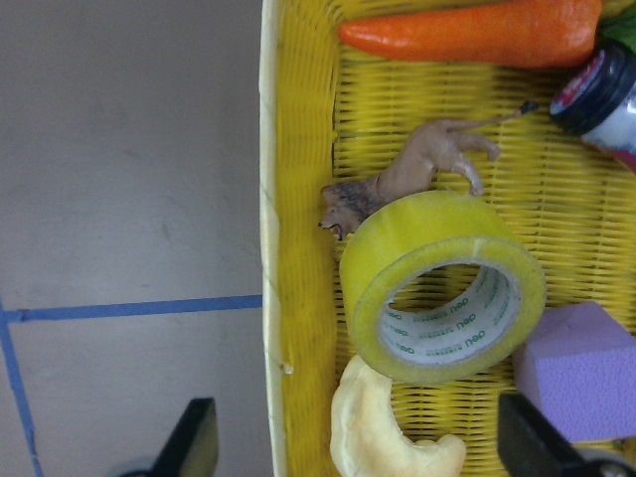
How far off is the spot at <43, 446> from whoever took this picture? A rough figure will do. Reply in plain English. That's 15 inches.
Please tell me the depth of the spot at <307, 95> as seen from the camera. A rough figure will do. Reply in plain English. Around 10 inches.
camera to the spot at <304, 198> distance pls
A rough figure will do. Reply in plain English. Approximately 11 inches.
Check whether the distance from the camera to the spot at <406, 449> exceeds 10 inches. yep
Range to the spot at <439, 338>? A rough figure will do. Reply in plain English. It's roughly 12 inches from the lens.
how far away is the spot at <197, 154> from the camera in this shot
A rough figure will do. Reply in plain English. I'd say 12 inches.
How far does the camera sit from the spot at <277, 268>? A rough figure will do. Reply in plain English. About 10 inches from the camera.
